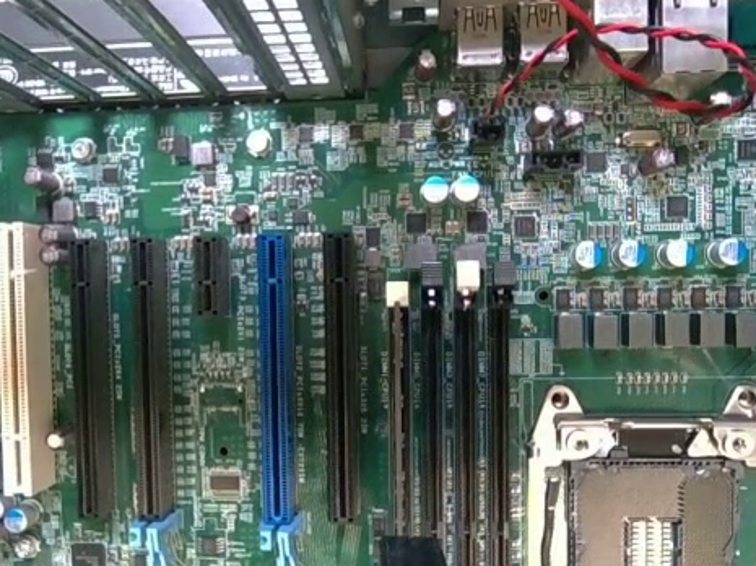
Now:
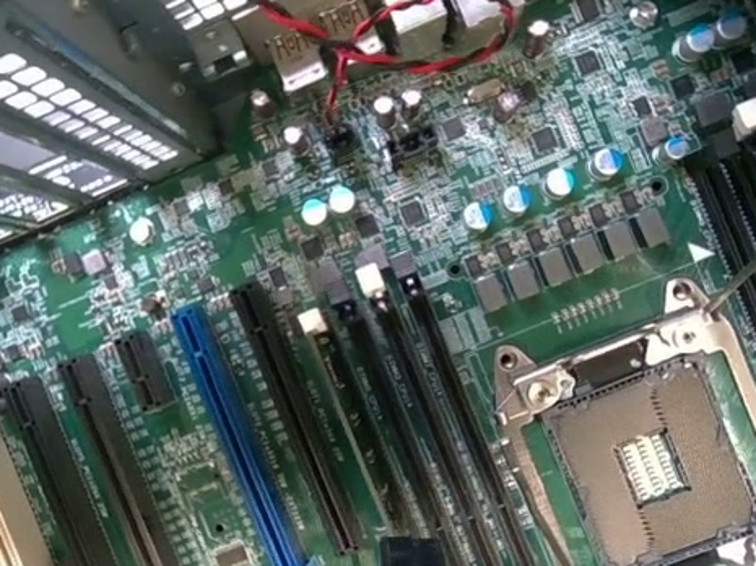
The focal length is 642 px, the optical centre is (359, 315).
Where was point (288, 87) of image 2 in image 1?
[461, 60]
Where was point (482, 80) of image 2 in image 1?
[641, 127]
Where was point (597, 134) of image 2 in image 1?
[728, 221]
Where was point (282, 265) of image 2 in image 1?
[381, 228]
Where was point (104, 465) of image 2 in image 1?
[141, 351]
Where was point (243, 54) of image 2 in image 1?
[435, 11]
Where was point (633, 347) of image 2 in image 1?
[680, 433]
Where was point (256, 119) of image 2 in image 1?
[411, 78]
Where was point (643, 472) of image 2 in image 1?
[642, 551]
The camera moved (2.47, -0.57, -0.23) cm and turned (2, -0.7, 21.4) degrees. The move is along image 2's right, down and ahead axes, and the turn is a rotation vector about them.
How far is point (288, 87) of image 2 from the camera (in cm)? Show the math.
Same point in image 1: (461, 60)
Lens distortion: small
With the camera's turn undone = (461, 60) rotated by (-2, 0.7, -21.4) degrees = (373, 64)
Disparity in x = 373 - 288 = 85 px
Pixels from centre = 373 - 359 = 14 px
Depth = (focal length * move right - pixels from centre * move ahead) / disparity = (642 * 2.47 - 14 * (-0.23)) / 85 = (1585.74 - (-3.22)) / 85 = 1588.96 / 85 = 18.7 cm
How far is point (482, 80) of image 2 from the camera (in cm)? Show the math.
Same point in image 1: (641, 127)
Lens distortion: small
With the camera's turn undone = (641, 127) rotated by (-2, 0.7, -21.4) degrees = (563, 60)
Disparity in x = 563 - 482 = 81 px
Pixels from centre = 563 - 359 = 204 px
Depth = (focal length * move right - pixels from centre * move ahead) / disparity = (642 * 2.47 - 204 * (-0.23)) / 81 = (1585.74 - (-46.92)) / 81 = 1632.66 / 81 = 20.2 cm
